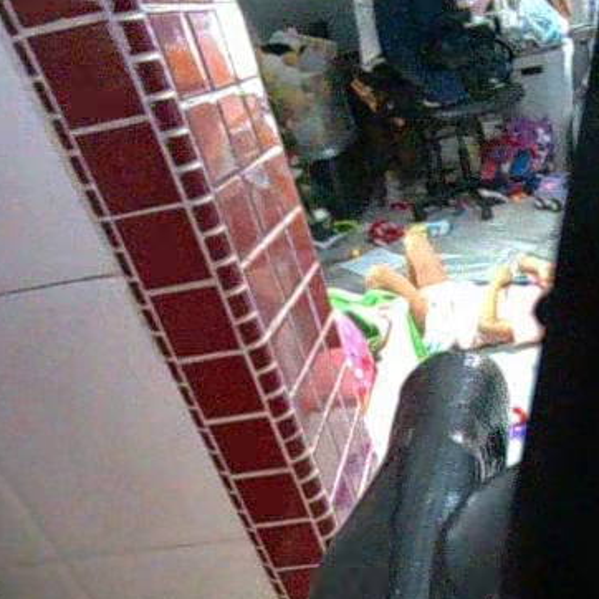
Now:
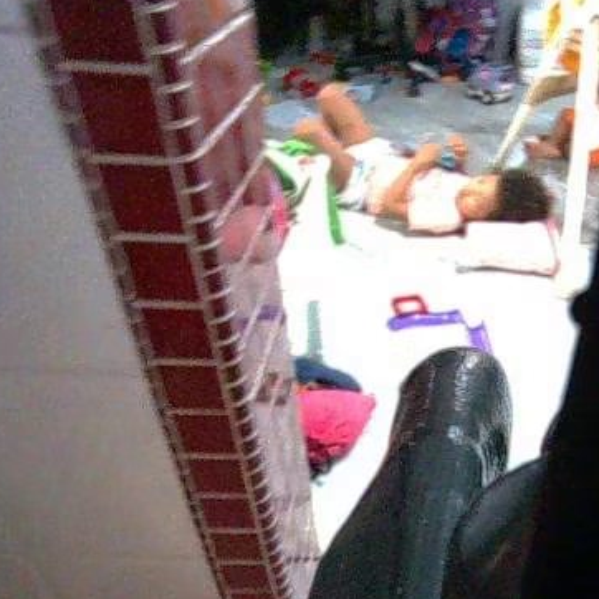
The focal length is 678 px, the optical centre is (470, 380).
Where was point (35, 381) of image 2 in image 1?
[161, 558]
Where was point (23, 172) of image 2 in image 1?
[129, 383]
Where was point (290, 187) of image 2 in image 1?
[373, 334]
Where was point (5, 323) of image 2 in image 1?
[131, 511]
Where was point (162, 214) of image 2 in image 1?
[241, 396]
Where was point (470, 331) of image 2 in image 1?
hidden
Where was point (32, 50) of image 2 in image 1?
[124, 287]
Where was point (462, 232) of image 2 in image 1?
hidden
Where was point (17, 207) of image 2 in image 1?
[128, 412]
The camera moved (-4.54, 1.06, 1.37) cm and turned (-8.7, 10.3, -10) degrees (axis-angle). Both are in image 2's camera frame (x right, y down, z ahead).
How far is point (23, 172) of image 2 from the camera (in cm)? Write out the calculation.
In image 1: (129, 383)
Lens distortion: small
Corrected for the turn = (129, 383) rotated by (8.7, -10.3, 10) degrees = (-34, 194)
Shift in x = -34 - 23 = -57 px
Pixels from centre = -34 - 470 = -504 px
Depth = (focal length * move right - pixels from centre * move ahead) / shift = (678 * (-4.54) - (-504) * 1.37) / (-57) = (-3078.12 - (-690.48)) / (-57) = -2387.64 / (-57) = 41.9 cm
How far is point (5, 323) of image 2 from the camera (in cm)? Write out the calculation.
In image 1: (131, 511)
Lens distortion: small
Corrected for the turn = (131, 511) rotated by (8.7, -10.3, 10) degrees = (-44, 338)
Shift in x = -44 - 5 = -49 px
Pixels from centre = -44 - 470 = -514 px
Depth = (focal length * move right - pixels from centre * move ahead) / shift = (678 * (-4.54) - (-514) * 1.37) / (-49) = (-3078.12 - (-704.18)) / (-49) = -2373.94 / (-49) = 48.4 cm
